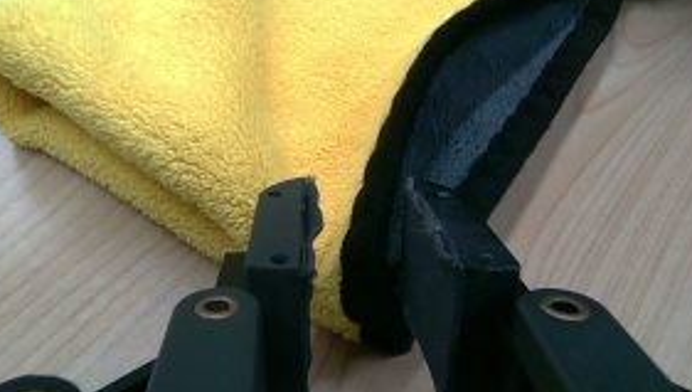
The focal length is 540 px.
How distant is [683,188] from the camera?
6.34 inches

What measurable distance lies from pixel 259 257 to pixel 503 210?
9.1 centimetres

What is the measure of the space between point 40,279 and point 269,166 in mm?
64

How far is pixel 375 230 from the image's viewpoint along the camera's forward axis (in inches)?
4.01

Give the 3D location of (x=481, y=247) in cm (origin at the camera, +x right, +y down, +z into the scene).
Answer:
(1.9, 0.7, 7.8)

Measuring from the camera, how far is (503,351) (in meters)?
0.07

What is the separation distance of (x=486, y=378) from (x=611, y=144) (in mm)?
118

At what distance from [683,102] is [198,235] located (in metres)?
0.16

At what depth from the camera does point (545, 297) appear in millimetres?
74

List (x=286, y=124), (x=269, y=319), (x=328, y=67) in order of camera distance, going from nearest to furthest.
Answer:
(x=269, y=319), (x=286, y=124), (x=328, y=67)

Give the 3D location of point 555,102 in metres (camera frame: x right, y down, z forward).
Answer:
(0.063, -0.028, 0.167)

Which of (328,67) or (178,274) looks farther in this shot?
(328,67)

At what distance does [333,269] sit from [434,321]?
0.03 meters

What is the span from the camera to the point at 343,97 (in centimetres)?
15.4

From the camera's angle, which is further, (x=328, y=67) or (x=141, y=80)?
(x=328, y=67)

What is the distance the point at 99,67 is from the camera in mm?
129

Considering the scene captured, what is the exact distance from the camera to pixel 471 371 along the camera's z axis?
77 mm

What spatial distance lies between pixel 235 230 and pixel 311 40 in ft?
0.27

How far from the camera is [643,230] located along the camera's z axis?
0.15 m

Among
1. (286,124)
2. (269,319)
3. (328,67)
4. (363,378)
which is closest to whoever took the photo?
(269,319)

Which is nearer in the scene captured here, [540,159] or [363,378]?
[363,378]

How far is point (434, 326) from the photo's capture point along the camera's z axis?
82 mm

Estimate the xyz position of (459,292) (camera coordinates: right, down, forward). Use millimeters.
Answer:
(15, 13, 74)
